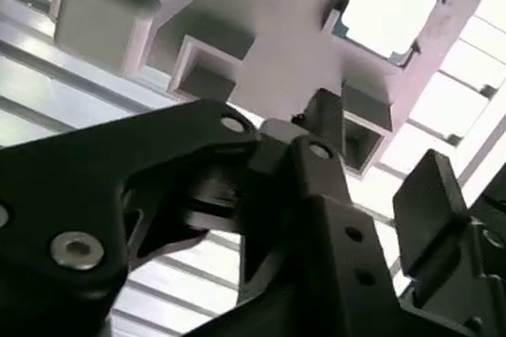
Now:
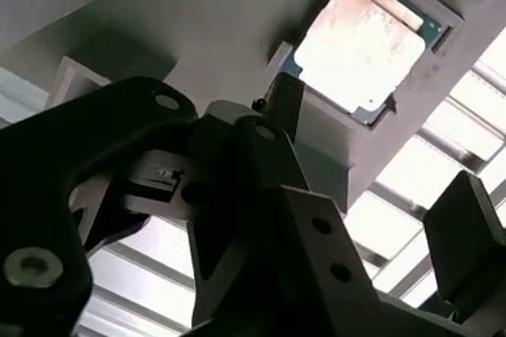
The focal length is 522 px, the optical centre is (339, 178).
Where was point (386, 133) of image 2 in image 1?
[415, 71]
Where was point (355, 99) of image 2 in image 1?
[389, 47]
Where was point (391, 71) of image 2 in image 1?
[413, 22]
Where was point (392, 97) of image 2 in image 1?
[417, 42]
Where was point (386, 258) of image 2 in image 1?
hidden
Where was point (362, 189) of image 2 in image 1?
[402, 122]
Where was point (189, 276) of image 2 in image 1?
hidden
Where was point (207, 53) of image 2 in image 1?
[277, 26]
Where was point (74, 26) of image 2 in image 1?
[180, 19]
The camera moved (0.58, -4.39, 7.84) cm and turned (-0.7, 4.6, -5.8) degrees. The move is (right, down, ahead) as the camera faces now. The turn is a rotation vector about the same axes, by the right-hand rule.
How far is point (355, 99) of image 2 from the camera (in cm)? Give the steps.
Match in image 1: (389, 47)
Lens distortion: small
Without the rotation = (389, 47) rotated by (0.7, -4.6, 5.8) degrees = (360, 45)
Shift in y = 45 - 99 = -54 px
Pixels from centre = 45 - 178 = -133 px
Depth = (focal length * move down - pixels from centre * move ahead) / shift = (522 * (-4.39) - (-133) * 7.84) / (-54) = (-2291.58 - (-1042.72)) / (-54) = -1248.86 / (-54) = 23.1 cm
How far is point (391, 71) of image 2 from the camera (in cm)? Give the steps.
Match in image 1: (413, 22)
Lens distortion: small
Without the rotation = (413, 22) rotated by (0.7, -4.6, 5.8) degrees = (386, 23)
Shift in y = 23 - 71 = -48 px
Pixels from centre = 23 - 178 = -155 px
Depth = (focal length * move down - pixels from centre * move ahead) / shift = (522 * (-4.39) - (-155) * 7.84) / (-48) = (-2291.58 - (-1215.2)) / (-48) = -1076.38 / (-48) = 22.4 cm
